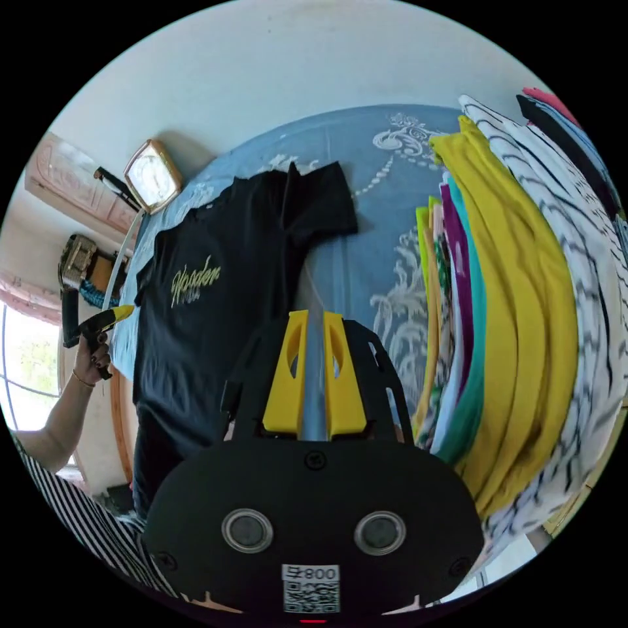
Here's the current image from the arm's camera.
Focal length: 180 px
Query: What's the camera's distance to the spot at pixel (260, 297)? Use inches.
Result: 13 in
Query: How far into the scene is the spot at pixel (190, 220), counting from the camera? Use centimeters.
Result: 51 cm
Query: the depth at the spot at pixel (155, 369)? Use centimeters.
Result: 40 cm
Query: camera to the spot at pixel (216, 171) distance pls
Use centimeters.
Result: 57 cm
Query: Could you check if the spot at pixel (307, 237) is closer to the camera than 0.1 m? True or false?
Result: False
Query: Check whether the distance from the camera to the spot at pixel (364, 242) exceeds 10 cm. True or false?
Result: True
